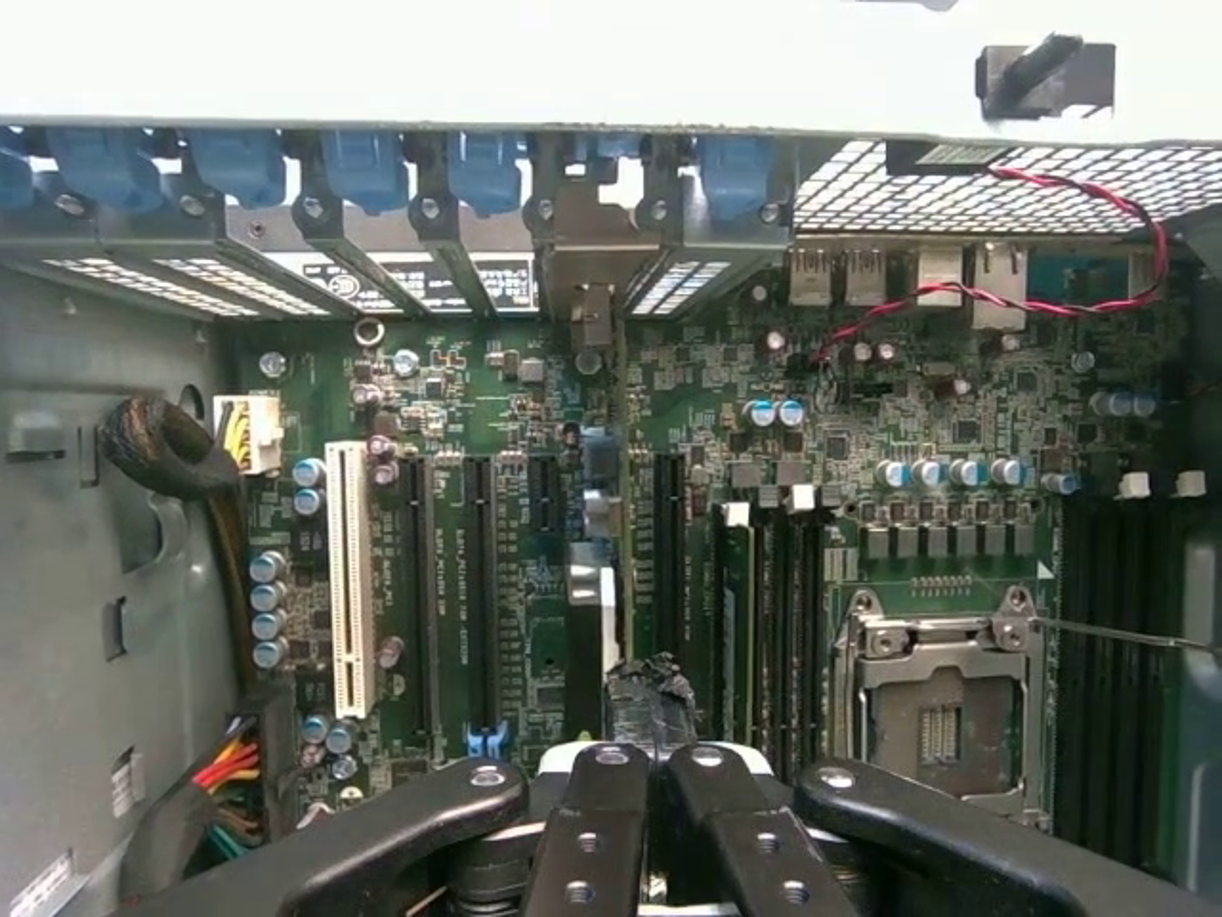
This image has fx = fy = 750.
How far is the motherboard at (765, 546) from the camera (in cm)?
25.4
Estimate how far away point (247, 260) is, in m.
0.152
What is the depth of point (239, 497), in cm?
23.4
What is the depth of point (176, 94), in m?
0.090
